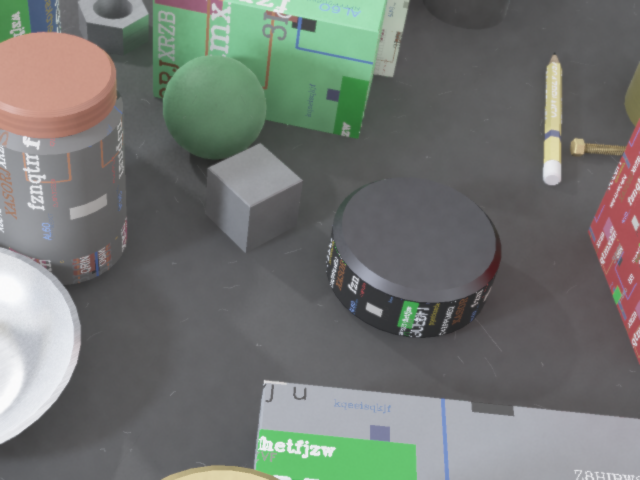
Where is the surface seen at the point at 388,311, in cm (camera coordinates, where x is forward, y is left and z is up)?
(46.9, -3.3, -3.4)

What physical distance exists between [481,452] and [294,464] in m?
0.077

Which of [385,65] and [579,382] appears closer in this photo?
[579,382]

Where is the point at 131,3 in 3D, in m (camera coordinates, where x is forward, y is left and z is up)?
(0.614, 0.118, 0.147)

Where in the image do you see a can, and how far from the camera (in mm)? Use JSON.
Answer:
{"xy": [412, 257], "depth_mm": 473}

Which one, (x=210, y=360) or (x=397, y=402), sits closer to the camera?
(x=397, y=402)

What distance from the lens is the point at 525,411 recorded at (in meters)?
0.415

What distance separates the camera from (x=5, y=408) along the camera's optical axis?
0.425 meters

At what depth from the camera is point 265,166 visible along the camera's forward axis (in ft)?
1.659

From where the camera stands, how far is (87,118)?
0.412m

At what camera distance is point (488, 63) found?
0.651 meters

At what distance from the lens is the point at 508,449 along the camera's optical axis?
40.1 centimetres

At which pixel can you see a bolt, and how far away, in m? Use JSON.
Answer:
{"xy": [594, 148], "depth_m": 0.593}

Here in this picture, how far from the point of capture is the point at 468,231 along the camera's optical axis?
0.490 m

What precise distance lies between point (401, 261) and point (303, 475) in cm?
12.8

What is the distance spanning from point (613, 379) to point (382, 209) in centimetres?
14.0

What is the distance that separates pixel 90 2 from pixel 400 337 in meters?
0.295

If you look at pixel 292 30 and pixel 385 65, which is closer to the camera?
pixel 292 30

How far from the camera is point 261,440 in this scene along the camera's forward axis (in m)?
0.390
